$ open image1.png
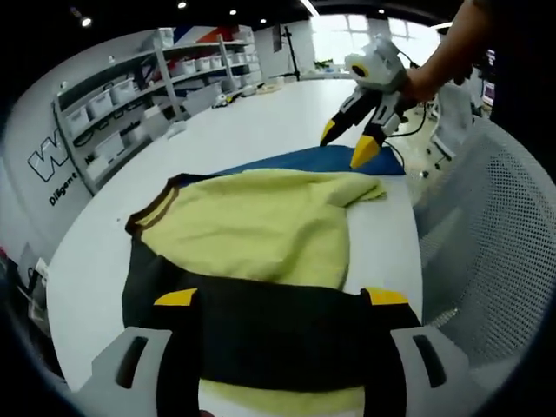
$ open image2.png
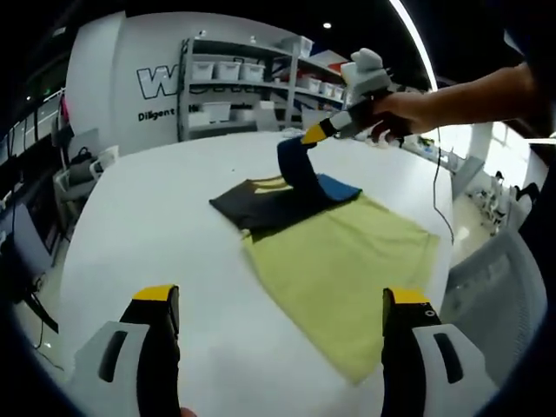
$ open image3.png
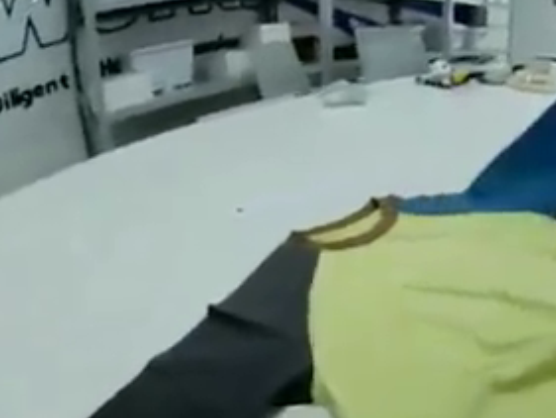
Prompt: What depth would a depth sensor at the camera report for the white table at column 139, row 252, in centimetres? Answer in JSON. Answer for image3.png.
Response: {"estimate_cm": 49.5}

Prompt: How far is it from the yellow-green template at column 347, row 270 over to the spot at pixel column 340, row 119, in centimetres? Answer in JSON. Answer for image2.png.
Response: {"estimate_cm": 21.9}

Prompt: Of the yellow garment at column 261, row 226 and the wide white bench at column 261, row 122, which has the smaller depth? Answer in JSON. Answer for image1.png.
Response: {"estimate": "yellow garment"}

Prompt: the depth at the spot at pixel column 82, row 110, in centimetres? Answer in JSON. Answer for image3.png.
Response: {"estimate_cm": 238.3}

